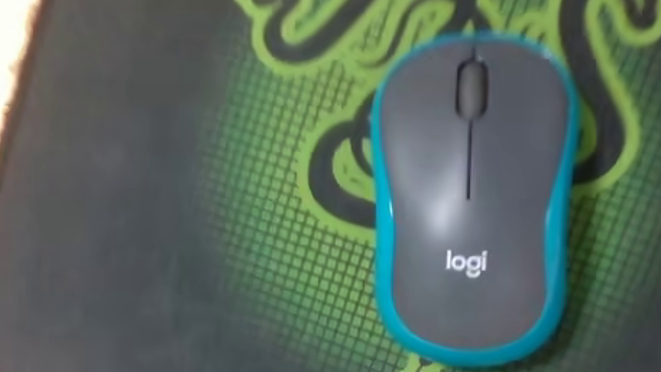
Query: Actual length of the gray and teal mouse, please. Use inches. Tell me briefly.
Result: 3.8 in end to end.
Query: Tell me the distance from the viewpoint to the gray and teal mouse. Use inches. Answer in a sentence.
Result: It's roughly 9.7 in from the lens.
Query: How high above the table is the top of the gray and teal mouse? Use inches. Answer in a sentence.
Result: Its top is 1.4 in up.
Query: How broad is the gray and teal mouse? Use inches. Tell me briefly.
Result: Best guess: 2.1 in.
